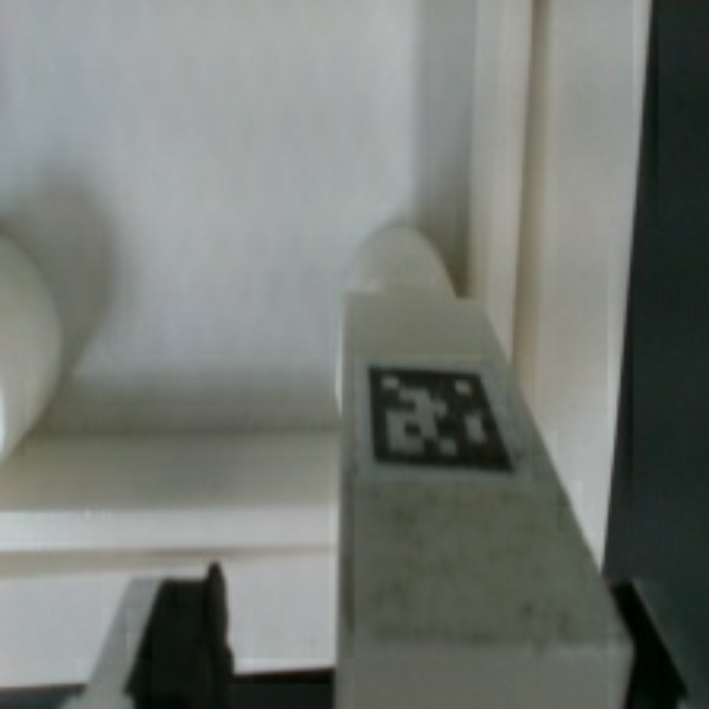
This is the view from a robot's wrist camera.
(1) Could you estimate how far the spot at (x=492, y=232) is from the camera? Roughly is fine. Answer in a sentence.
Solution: Seen from the camera, the spot at (x=492, y=232) lies at a depth of 111 mm.
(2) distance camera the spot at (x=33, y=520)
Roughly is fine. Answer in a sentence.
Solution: The estimated depth of the spot at (x=33, y=520) from the camera is 126 mm.
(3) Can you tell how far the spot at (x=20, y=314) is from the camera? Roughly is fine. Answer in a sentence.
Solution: As far as I can tell, the spot at (x=20, y=314) is 128 mm from the camera.
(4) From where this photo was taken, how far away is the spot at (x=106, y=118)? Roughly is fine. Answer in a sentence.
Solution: The spot at (x=106, y=118) has a depth from the camera of 130 mm.
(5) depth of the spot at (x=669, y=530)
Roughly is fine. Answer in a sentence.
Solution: The range from the camera to the spot at (x=669, y=530) is 159 mm.
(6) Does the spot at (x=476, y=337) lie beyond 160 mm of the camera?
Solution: No.
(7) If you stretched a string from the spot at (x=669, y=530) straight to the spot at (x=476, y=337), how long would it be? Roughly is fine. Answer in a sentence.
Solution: The distance of the spot at (x=669, y=530) from the spot at (x=476, y=337) is about 105 mm.
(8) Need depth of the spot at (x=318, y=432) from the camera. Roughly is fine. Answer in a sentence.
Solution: The camera is separated from the spot at (x=318, y=432) by 145 mm.
